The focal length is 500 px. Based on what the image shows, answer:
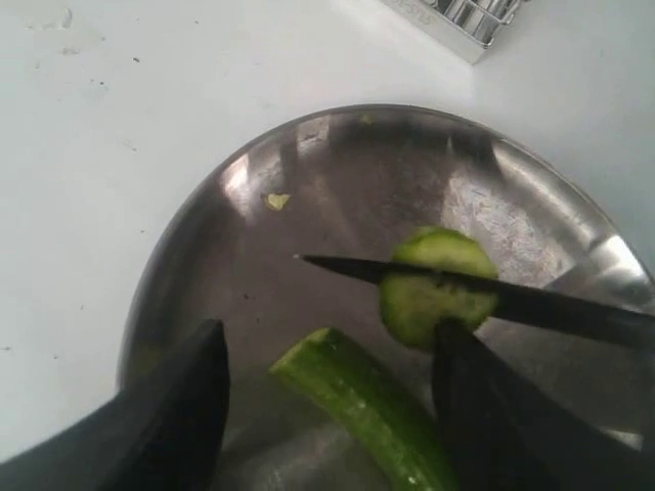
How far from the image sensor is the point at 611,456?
6.6 cm

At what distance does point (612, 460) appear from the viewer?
65mm

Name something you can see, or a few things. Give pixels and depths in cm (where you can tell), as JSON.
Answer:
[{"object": "blade", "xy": [553, 308]}, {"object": "round green slice", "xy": [435, 292]}, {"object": "tiny green scrap", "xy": [277, 201], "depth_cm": 22.3}]

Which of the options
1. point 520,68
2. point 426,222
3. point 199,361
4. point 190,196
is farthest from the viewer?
point 520,68

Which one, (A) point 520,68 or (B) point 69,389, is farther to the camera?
(A) point 520,68

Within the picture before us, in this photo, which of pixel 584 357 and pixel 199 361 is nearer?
pixel 199 361

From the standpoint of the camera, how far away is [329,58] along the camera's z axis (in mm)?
269

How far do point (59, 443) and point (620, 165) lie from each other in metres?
0.33

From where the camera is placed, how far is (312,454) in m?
0.18

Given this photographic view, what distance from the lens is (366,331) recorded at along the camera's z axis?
212 mm

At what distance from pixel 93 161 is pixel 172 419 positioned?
0.489 feet

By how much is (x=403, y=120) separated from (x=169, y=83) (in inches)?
4.47

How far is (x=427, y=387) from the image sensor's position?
0.689ft

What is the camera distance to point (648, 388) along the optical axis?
243mm

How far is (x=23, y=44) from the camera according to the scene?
0.713ft

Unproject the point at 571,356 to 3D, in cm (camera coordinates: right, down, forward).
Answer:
(11.6, 6.3, 24.0)

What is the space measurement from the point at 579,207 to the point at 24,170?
0.26m

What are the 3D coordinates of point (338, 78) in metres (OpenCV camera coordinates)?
(0.006, -0.076, 0.266)
